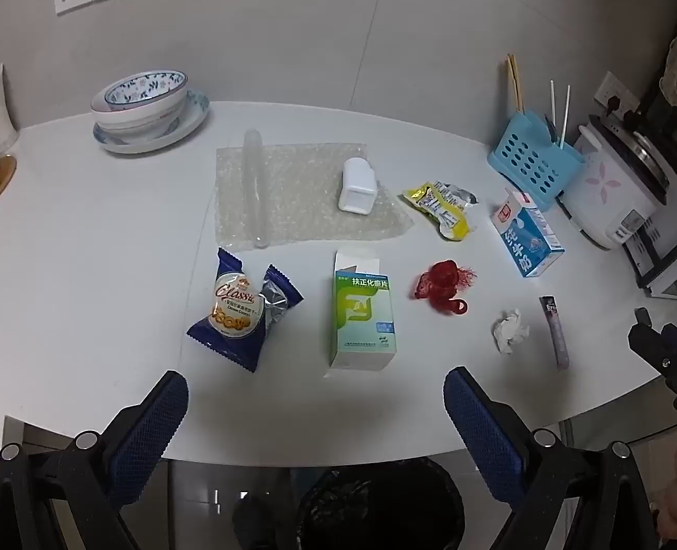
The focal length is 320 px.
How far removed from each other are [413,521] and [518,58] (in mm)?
895

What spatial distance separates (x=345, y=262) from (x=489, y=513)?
127.9 cm

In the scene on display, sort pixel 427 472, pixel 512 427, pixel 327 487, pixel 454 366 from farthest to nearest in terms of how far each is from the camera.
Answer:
pixel 427 472 > pixel 327 487 > pixel 454 366 > pixel 512 427

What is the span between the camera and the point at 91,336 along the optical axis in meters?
0.235

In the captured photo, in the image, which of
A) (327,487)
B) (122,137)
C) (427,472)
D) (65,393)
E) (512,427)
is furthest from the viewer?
(427,472)

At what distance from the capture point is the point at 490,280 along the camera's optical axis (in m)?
0.381

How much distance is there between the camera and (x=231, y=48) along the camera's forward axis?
405mm

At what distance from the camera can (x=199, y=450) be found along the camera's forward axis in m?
0.212

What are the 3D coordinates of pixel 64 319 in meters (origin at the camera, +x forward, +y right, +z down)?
(0.234, -0.277, 0.043)

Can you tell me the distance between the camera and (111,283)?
0.270m

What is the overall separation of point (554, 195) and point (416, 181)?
11.39 inches

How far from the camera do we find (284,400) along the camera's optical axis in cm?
25.2

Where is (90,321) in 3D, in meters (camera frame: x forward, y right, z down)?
(0.243, -0.243, 0.043)

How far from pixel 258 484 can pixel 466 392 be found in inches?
39.86

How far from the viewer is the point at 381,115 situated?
0.552 m

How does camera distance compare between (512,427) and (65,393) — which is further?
(65,393)

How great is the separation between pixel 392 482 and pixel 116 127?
31.04 inches

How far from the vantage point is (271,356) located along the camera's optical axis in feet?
0.888

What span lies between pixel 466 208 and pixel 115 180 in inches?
19.97

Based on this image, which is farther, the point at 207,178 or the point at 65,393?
the point at 207,178

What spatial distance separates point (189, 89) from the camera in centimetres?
44.4

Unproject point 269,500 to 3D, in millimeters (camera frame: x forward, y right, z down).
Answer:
(807, -204, 711)

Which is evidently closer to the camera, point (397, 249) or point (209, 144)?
point (397, 249)
